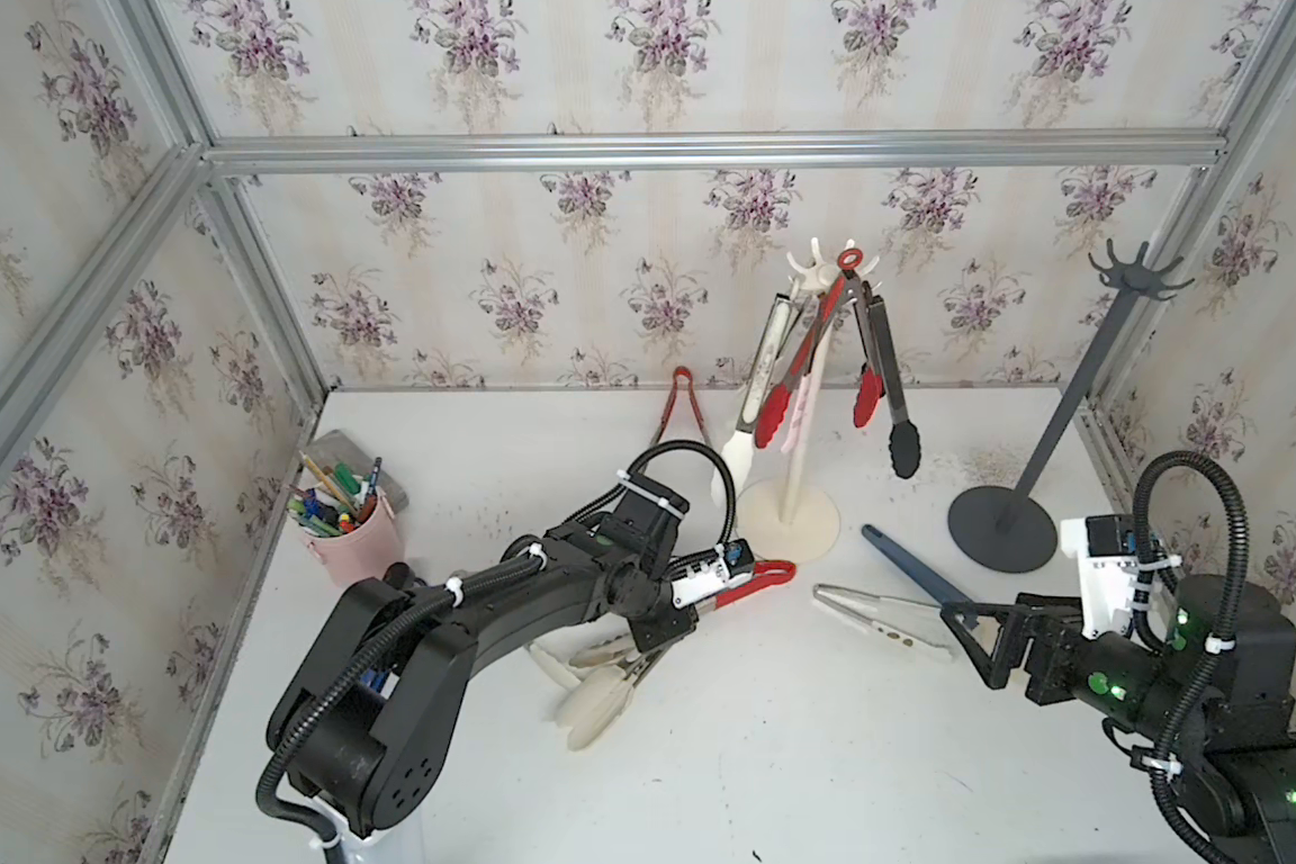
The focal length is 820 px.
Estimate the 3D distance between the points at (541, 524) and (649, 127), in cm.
51.1
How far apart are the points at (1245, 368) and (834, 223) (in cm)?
52.9
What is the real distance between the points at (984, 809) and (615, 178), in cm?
84.1
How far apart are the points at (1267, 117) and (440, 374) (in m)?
1.110
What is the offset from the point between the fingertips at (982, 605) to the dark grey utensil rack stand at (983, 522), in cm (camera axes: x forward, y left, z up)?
40.2, -14.6, 4.4
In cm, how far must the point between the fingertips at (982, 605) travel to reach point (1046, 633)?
10.2
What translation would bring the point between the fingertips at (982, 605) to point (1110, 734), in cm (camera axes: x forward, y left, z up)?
-10.1, -5.8, -7.7
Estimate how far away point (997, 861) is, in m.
0.816
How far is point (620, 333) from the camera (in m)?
1.202
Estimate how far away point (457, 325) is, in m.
1.183
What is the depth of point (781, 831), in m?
0.835
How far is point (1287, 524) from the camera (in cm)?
92.2
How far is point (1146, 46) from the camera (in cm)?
90.9
